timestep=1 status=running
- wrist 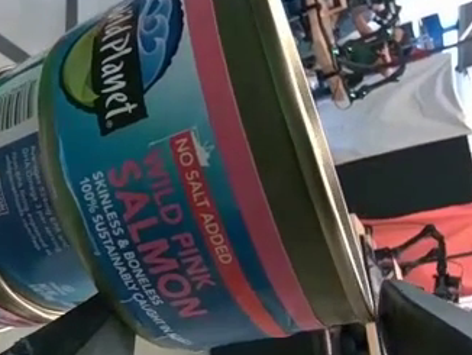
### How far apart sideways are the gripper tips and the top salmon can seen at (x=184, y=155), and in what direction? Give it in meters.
0.017 m left

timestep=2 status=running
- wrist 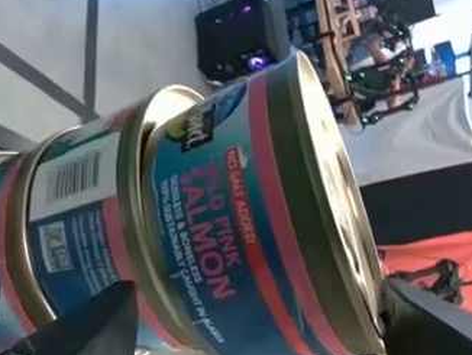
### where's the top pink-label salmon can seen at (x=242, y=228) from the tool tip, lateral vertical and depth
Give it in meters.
0.006 m left; 0.017 m up; 0.003 m forward

